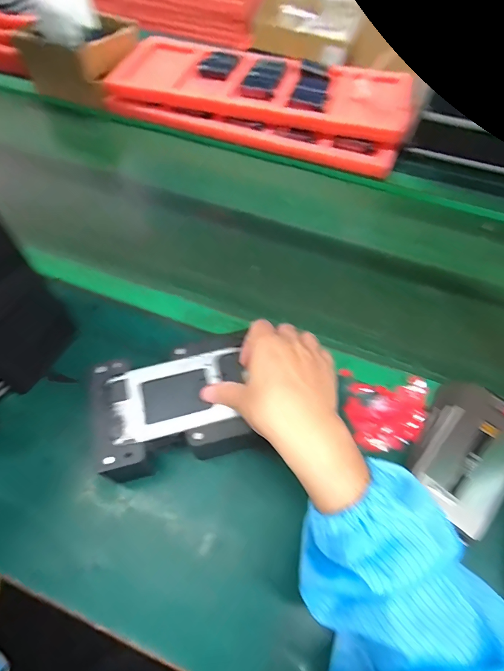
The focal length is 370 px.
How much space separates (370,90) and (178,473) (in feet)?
2.496

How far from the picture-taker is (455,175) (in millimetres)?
685

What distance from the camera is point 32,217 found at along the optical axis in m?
0.631

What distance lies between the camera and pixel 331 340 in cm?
48.6

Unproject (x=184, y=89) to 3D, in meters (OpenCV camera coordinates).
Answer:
(-0.138, -0.500, 0.747)

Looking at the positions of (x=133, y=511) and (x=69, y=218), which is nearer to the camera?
(x=133, y=511)

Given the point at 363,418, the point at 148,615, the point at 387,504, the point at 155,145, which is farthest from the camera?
the point at 155,145

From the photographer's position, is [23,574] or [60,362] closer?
[23,574]

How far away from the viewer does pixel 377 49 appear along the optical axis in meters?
1.390

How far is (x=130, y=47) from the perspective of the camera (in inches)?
30.44

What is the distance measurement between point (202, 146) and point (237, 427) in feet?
2.065

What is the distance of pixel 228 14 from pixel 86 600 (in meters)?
2.263

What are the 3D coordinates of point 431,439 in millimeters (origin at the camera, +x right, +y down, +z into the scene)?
(190, 111, 392)

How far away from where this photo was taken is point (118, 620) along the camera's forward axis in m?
0.319

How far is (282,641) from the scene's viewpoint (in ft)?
1.084

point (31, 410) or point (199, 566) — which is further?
point (31, 410)

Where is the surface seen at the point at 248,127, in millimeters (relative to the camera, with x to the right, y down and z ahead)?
(-8, -400, 709)

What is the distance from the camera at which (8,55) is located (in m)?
0.824

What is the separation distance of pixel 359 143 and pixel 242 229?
0.925 feet

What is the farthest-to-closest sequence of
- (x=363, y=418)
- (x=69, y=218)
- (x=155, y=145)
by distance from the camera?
(x=155, y=145) > (x=69, y=218) > (x=363, y=418)

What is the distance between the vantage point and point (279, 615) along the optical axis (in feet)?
1.108

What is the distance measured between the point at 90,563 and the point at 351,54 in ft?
5.764

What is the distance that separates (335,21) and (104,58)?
56.20 inches
